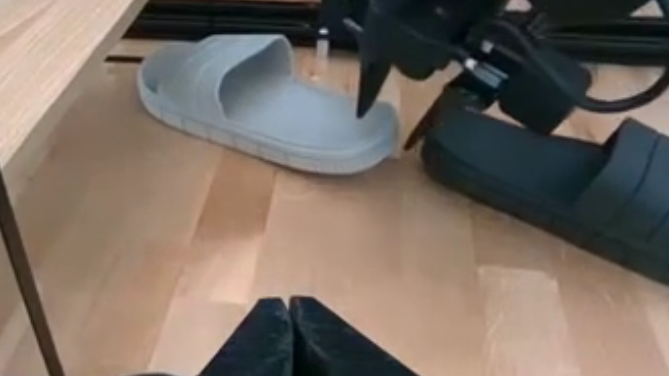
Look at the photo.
camera range to the surface at (3,279) = 398 millimetres.
the surface at (527,232) observed depth = 475 millimetres.
distance camera to the surface at (167,13) = 709 millimetres.
the surface at (127,116) or the surface at (271,269) farther away = The surface at (127,116).
measured depth of the surface at (489,155) = 494 millimetres.
the surface at (596,374) camera range = 380 millimetres.
real distance the surface at (3,279) to the surface at (596,374) = 359 millimetres.
